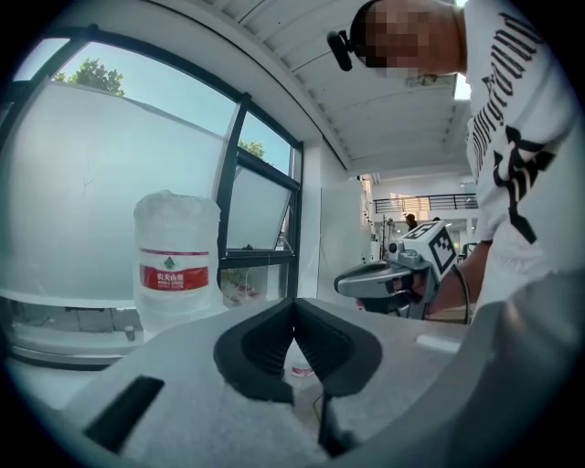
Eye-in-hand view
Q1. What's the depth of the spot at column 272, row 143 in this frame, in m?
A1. Roughly 1.460 meters from the viewpoint.

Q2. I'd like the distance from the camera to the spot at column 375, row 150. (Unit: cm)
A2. Around 206.7 centimeters.

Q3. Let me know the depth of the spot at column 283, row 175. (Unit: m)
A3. Roughly 1.420 meters.

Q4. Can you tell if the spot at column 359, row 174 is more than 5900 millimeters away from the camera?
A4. no

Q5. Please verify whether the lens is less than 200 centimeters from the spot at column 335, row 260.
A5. yes

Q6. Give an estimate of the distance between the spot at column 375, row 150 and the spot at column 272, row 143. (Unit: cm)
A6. I'd say 188.2 centimeters.

